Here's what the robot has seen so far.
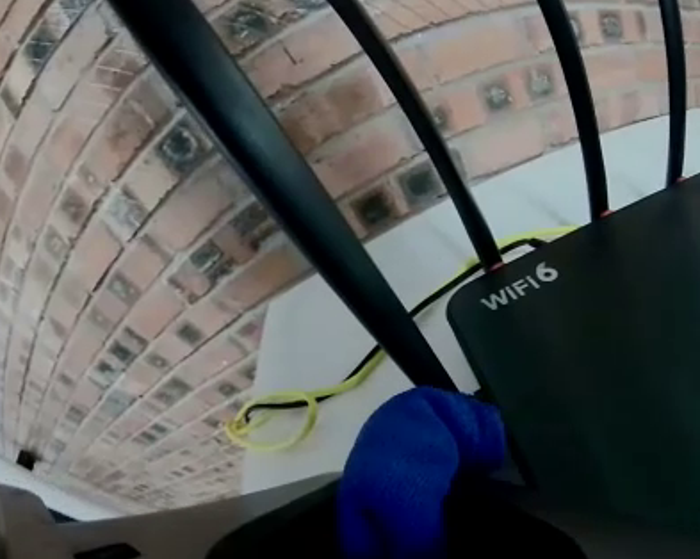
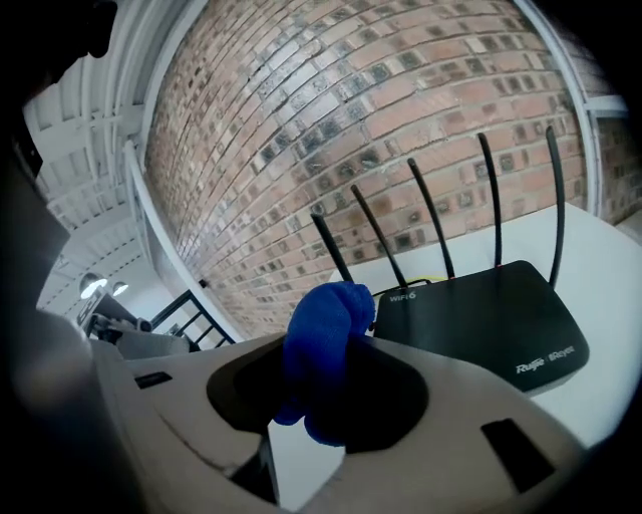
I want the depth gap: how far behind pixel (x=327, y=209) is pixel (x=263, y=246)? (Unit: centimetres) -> 20.6 centimeters more distance.
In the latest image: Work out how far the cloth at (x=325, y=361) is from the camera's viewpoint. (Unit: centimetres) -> The cloth at (x=325, y=361) sits about 8.0 centimeters away.
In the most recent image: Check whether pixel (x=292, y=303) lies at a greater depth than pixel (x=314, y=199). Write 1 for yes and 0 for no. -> 1
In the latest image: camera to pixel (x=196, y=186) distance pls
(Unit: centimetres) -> It's 66.2 centimeters away.
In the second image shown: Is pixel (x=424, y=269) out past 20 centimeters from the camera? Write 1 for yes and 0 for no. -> 1
